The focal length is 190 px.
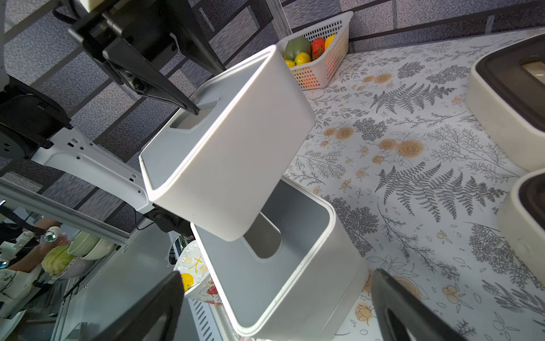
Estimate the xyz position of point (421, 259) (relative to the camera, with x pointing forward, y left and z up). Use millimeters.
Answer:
(260, -200, -111)

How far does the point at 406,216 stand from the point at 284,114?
0.279 meters

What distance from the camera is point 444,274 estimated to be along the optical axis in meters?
0.240

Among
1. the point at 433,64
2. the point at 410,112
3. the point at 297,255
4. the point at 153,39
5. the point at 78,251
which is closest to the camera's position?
the point at 297,255

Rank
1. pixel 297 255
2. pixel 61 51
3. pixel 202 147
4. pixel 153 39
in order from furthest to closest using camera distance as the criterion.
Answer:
pixel 61 51, pixel 153 39, pixel 297 255, pixel 202 147

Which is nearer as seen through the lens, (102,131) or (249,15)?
(102,131)

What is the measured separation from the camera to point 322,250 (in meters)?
0.160

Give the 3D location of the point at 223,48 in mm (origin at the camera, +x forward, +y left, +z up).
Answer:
(756, 206, 459)

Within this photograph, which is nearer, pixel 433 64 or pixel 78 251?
pixel 433 64

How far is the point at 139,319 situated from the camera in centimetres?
6.8

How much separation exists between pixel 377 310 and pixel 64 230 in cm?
113.6

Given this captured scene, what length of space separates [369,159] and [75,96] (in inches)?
33.17

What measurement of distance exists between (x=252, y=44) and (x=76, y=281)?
43.98 inches

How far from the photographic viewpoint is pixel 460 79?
386 mm

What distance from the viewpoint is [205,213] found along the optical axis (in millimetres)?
111

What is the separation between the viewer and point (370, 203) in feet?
1.105

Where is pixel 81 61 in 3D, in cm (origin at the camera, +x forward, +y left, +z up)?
(56.2, 57.3, 30.4)

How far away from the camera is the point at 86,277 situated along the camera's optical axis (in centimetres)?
69.8

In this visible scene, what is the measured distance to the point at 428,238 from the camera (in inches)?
10.59

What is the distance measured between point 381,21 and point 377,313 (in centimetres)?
75.7

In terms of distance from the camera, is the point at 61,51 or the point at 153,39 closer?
the point at 153,39

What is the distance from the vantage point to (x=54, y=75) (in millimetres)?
544

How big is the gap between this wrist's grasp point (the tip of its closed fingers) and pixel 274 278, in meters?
0.072

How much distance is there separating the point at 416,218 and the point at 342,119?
28.2 centimetres

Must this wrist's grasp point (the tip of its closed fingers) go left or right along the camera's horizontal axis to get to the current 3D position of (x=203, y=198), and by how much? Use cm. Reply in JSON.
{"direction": "left", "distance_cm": 4.1}

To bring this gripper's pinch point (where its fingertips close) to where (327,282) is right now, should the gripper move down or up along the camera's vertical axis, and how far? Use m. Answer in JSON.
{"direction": "down", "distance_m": 0.051}

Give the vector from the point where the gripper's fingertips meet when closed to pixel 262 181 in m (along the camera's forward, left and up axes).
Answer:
(0.033, 0.009, 0.045)
